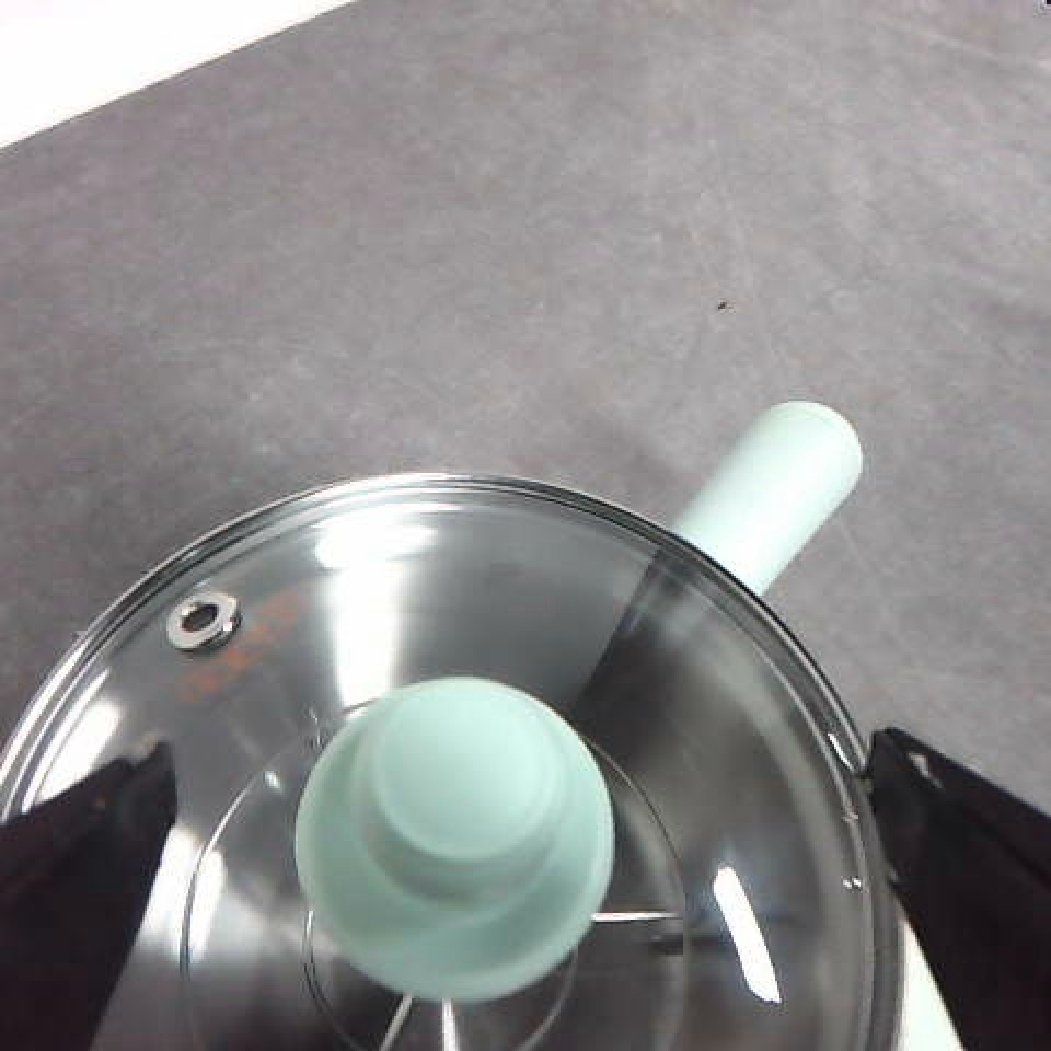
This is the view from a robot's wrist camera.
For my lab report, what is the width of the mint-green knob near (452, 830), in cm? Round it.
5 cm

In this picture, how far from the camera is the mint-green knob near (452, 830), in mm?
133 mm

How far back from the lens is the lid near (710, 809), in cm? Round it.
20 cm

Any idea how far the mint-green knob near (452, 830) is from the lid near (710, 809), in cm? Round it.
8 cm

